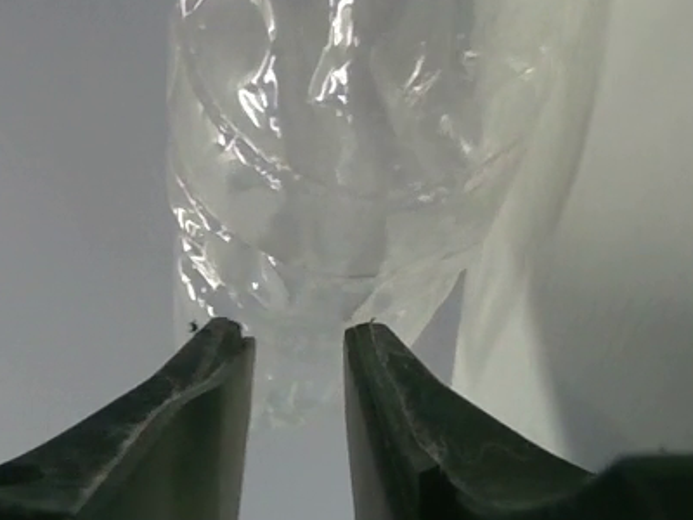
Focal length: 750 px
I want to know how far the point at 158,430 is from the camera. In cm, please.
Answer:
About 8.6 cm.
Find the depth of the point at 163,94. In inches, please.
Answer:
About 6.7 in.
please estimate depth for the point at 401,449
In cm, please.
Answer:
About 8.3 cm.
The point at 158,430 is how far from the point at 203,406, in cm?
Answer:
About 1.0 cm.
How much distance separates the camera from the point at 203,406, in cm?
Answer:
About 9.5 cm.
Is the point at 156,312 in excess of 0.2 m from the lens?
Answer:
Yes.
